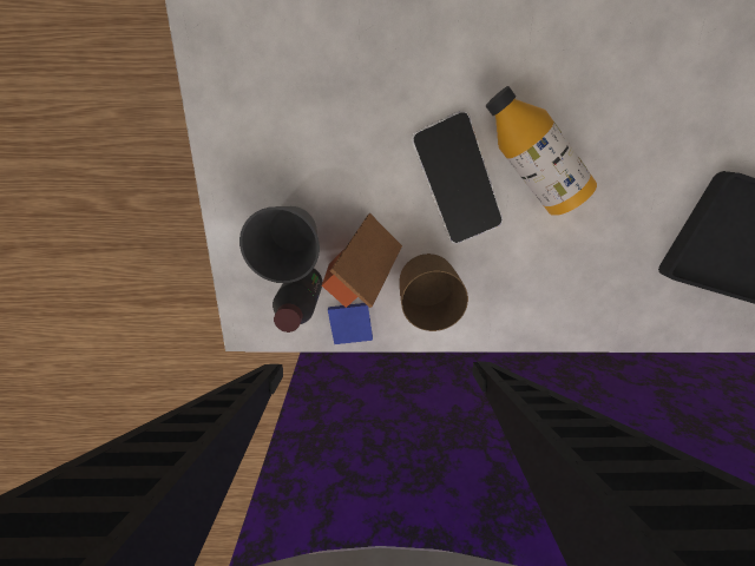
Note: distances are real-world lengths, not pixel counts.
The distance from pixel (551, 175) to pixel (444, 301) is 21.1cm.
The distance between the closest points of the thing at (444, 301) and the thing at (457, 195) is 2.4cm.
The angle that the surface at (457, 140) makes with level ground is 0 deg.
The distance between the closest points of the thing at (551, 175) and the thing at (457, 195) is 2.1cm.
